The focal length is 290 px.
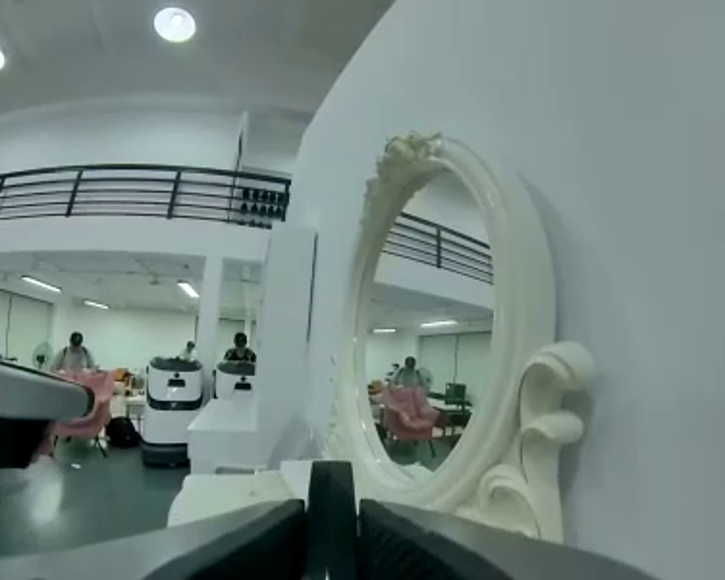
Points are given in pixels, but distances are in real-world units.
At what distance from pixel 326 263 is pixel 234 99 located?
4191mm

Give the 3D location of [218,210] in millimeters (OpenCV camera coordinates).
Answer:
(-1842, -1104, 3619)

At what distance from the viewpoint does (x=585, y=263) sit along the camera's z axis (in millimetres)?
274

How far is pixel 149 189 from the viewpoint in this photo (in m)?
3.35

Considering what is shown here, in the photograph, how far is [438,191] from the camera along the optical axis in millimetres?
537

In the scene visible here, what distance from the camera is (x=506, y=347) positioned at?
0.935 ft

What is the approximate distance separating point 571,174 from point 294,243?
143.2 cm

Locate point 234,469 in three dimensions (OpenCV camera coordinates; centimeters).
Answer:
(-64.6, 88.1, 118.1)

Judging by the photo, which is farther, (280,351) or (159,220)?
(159,220)

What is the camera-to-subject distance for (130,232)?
3.04 meters

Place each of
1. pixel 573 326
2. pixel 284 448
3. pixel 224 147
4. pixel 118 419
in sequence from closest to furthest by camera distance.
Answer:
1. pixel 573 326
2. pixel 284 448
3. pixel 118 419
4. pixel 224 147

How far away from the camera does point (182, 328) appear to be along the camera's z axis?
4.86 m

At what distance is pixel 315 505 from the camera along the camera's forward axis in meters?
0.10

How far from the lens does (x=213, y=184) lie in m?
3.65

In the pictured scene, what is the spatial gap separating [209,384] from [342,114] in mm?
2765

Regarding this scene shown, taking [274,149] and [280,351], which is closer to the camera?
[280,351]

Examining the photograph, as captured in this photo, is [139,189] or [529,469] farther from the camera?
[139,189]

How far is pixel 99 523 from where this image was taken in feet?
3.16

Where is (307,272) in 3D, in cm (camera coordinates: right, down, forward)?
(-29.6, -9.9, 158.5)

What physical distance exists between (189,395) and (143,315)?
3.66 metres

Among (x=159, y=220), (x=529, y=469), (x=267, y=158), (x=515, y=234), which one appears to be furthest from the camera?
(x=267, y=158)

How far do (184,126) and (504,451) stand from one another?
209.21 inches

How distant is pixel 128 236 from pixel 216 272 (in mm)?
1269
